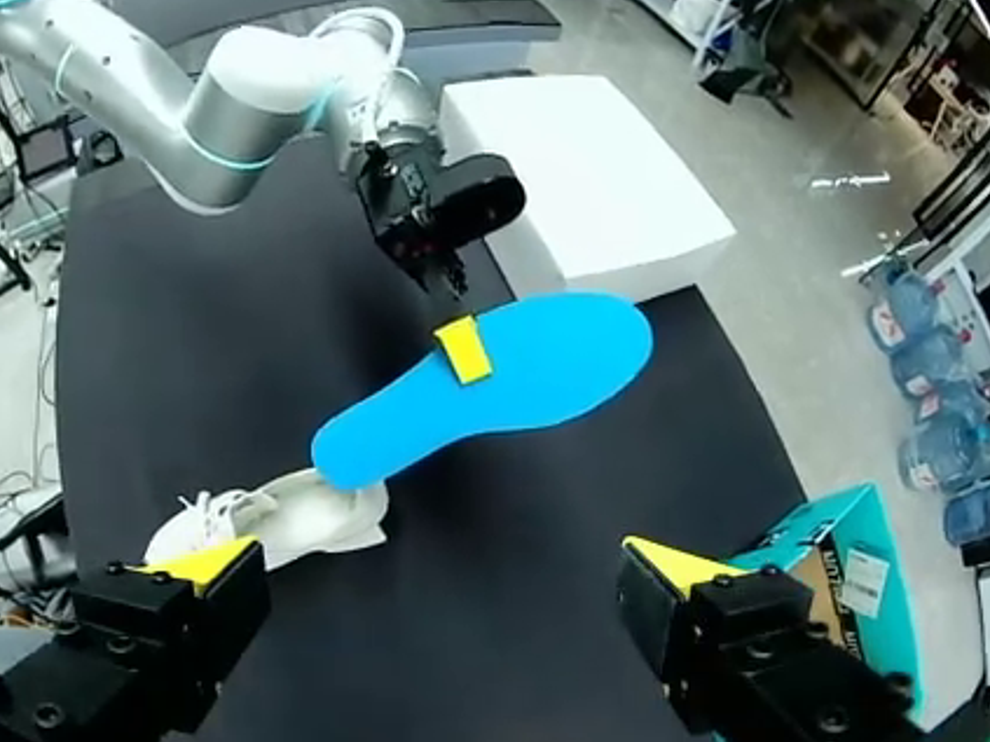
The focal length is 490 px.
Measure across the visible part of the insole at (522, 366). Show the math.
Real size: about 24.9 cm
Endpoints: (317, 434), (648, 326)
Size in pixels = sqrt((648 - 317)^2 + (434 - 326)^2) = 348 px
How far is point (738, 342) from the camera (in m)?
1.653
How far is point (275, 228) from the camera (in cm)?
68.3
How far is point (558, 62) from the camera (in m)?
2.317
